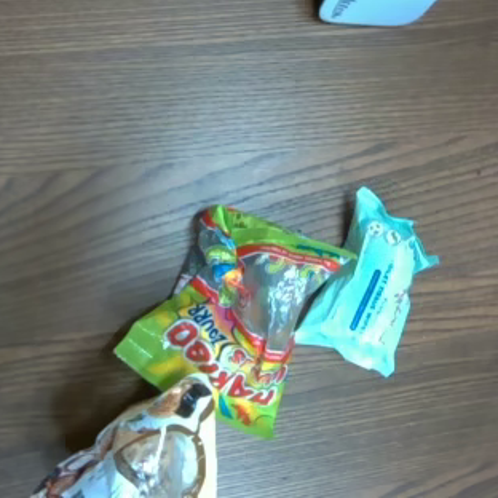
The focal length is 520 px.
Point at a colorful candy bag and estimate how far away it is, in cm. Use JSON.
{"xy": [217, 331], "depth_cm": 36.8}
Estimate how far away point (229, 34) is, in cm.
41.9
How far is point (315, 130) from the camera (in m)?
0.430
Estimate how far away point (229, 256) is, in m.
0.367
